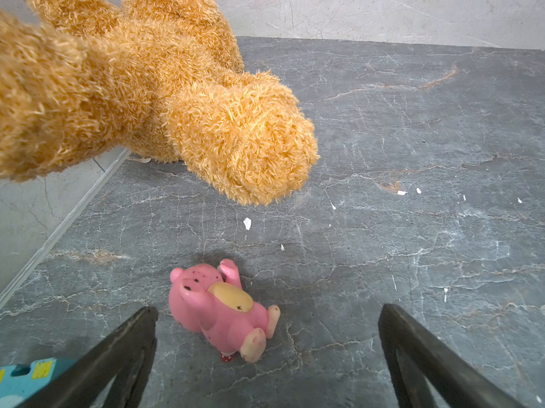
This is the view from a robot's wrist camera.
the table seen at <437, 212> → the teddy bear seen at <119, 89> length - 23 cm
spatial distance the surface at <25, 378> to the surface at <231, 222> - 14 cm
the teddy bear seen at <119, 89>/the table seen at <437, 212> farther from lens - The table
